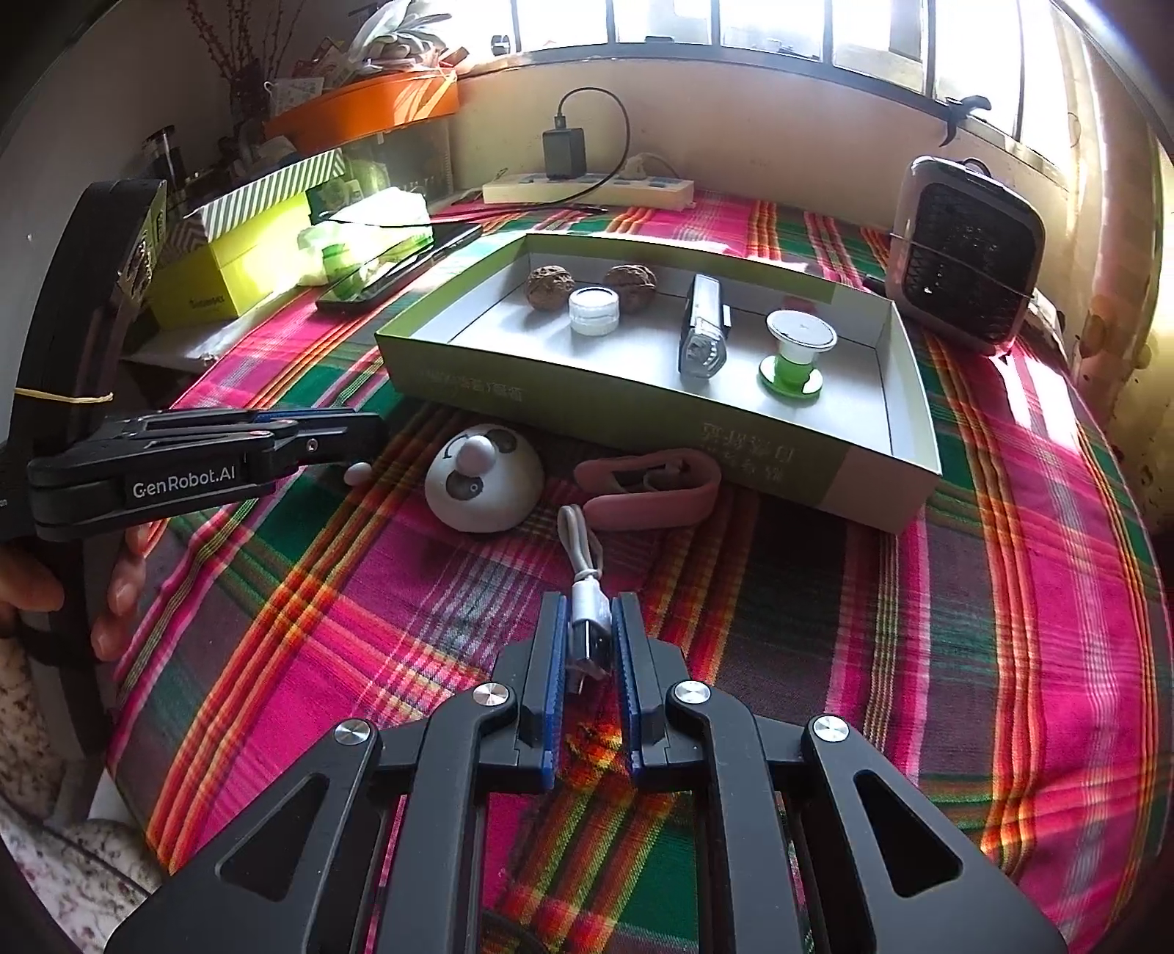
The cardboard box at pixel (x=870, y=461) and the pink clip: which is further from the camera?

the pink clip

Can you estimate how wide the pink clip actually is? Roughly is fine.

approximately 3 centimetres

Longest side of the pink clip — how long? Roughly is fine.

approximately 4 centimetres

